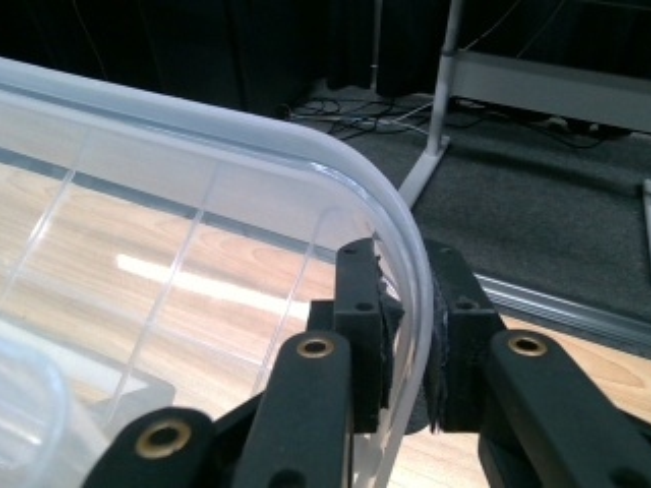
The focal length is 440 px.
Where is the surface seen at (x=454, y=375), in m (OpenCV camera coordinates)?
(0.023, 0.023, 0.077)

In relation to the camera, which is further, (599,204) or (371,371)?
(599,204)

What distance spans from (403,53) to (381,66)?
0.111 metres

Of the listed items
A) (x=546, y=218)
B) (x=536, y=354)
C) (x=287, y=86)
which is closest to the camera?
(x=536, y=354)

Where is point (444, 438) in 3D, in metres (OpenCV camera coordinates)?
(0.066, 0.107, 0.239)

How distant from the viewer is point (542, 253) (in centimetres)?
125.4

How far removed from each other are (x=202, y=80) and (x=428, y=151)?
2.579 feet

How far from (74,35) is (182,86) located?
30.9 cm

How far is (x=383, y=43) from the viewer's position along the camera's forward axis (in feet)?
5.959

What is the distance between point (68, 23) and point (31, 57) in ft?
0.476

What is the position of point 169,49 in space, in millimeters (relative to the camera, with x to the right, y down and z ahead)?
(-468, -590, 1376)

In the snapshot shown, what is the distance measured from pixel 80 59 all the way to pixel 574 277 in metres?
1.518

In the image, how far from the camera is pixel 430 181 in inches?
59.24

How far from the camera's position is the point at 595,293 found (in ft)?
3.742

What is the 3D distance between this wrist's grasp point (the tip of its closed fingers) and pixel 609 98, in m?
1.457

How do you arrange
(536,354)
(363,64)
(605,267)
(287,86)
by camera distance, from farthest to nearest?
(363,64) → (287,86) → (605,267) → (536,354)

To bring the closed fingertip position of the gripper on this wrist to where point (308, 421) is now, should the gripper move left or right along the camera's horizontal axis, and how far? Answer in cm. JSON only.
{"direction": "left", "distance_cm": 2.0}

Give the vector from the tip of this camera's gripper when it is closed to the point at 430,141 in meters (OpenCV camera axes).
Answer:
(0.354, -0.369, 1.423)

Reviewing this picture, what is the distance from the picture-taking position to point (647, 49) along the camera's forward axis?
1.410 meters

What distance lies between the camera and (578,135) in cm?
169.3

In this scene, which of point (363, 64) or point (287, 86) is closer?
point (287, 86)

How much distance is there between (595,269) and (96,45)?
1.547 meters

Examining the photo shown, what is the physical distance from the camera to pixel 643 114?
1219 mm

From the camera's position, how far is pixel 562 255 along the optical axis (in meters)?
1.242

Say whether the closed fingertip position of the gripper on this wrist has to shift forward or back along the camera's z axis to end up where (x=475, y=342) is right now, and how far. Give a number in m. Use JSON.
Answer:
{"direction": "back", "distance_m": 0.035}

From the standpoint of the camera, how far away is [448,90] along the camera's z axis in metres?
1.395

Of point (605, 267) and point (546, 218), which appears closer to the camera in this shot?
point (605, 267)
